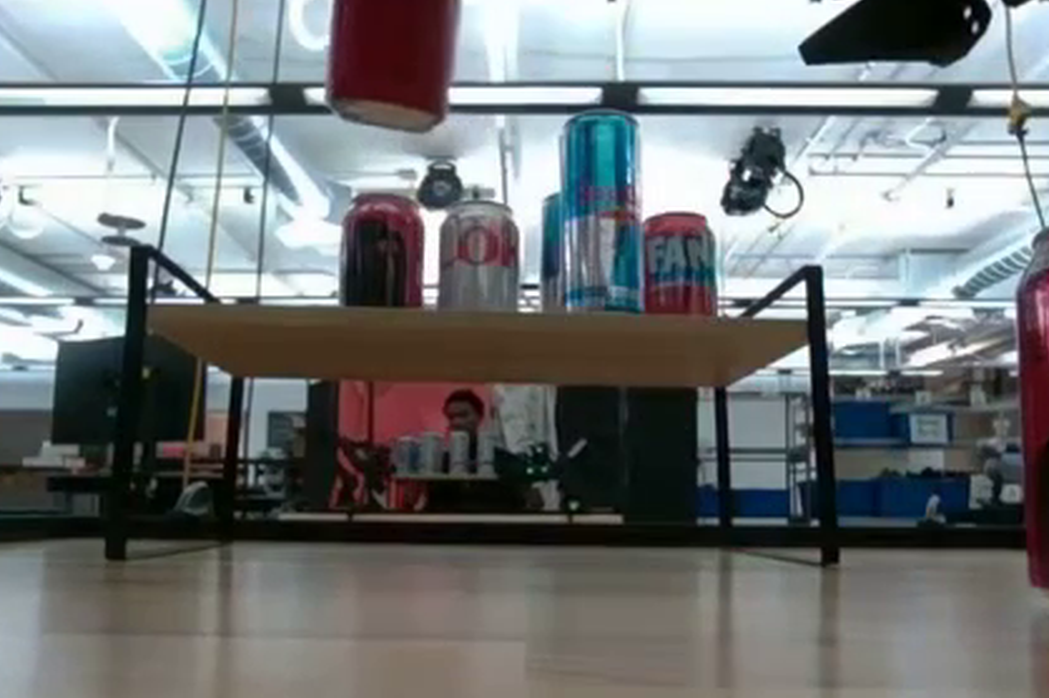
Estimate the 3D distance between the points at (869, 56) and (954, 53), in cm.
5.1
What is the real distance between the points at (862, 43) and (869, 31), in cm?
0.7
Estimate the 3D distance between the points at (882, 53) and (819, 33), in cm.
3.3
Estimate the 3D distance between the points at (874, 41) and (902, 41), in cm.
1.4
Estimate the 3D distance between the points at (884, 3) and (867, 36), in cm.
1.9
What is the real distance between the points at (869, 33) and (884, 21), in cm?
1.0
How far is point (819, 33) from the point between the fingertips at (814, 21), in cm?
3.7
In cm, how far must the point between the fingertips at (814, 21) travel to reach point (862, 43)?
4.6
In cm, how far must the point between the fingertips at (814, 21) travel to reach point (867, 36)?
4.9
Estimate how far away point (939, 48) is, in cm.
41.4
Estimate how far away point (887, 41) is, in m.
0.411
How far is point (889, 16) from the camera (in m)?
0.412
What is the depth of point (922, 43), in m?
0.410
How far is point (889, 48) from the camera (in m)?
0.411
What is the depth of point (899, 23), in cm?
41.1
